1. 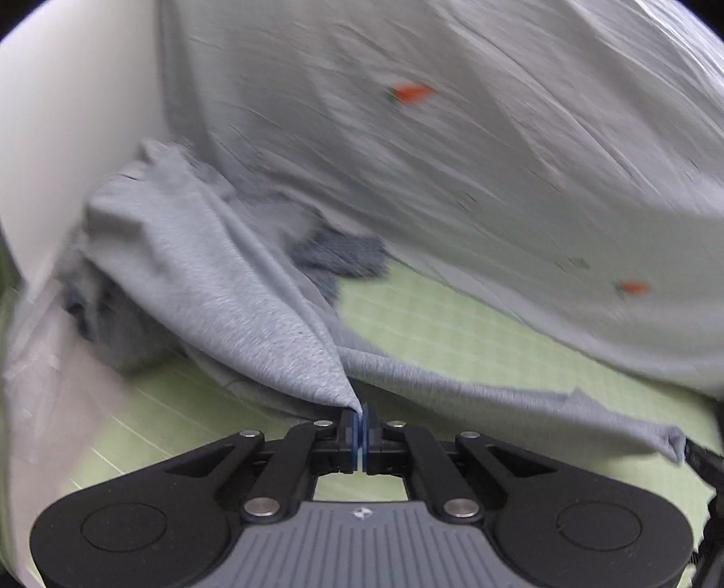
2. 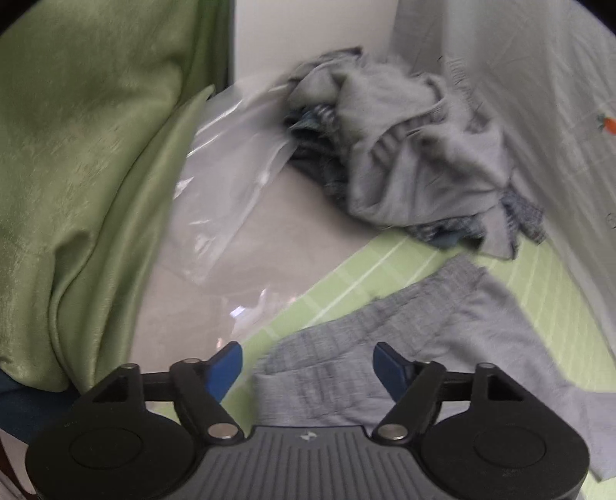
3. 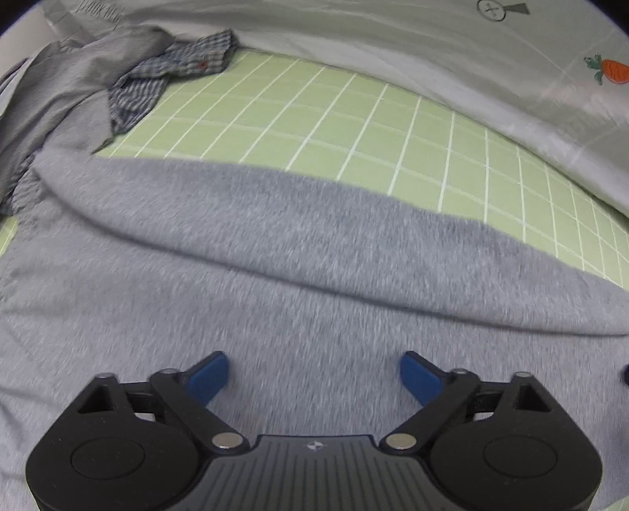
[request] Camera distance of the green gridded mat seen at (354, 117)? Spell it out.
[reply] two hundred thirty-one millimetres
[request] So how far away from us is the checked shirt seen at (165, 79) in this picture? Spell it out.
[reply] two hundred sixty-two millimetres
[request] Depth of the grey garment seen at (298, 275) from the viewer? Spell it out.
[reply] one hundred sixty-six millimetres
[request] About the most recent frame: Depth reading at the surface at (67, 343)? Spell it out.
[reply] one hundred fifty-two millimetres
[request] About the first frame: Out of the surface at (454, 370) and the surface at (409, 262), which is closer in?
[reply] the surface at (454, 370)
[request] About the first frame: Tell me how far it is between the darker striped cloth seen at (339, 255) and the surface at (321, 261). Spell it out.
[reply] forty millimetres
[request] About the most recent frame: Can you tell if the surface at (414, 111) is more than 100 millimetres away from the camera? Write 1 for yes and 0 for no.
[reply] 1
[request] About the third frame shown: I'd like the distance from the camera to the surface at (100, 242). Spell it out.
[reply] one hundred eighty-one millimetres
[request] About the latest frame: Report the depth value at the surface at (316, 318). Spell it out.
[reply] one hundred sixty millimetres
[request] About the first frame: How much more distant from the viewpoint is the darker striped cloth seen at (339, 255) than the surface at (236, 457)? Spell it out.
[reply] four hundred forty-nine millimetres
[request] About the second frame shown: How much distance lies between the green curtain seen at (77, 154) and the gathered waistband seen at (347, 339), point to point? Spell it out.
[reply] three hundred forty-seven millimetres
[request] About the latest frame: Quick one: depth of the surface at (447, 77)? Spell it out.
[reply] two hundred twenty-eight millimetres
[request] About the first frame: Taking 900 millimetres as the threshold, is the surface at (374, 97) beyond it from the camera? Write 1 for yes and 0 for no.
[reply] 0
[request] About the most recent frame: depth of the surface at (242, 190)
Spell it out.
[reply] one hundred eighty-seven millimetres
